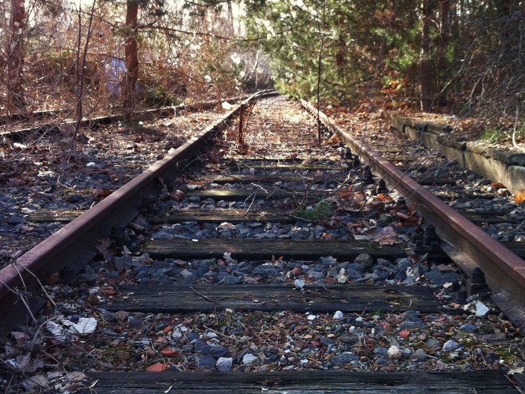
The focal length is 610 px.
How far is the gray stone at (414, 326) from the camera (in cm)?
273.6
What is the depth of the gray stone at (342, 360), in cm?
244.3
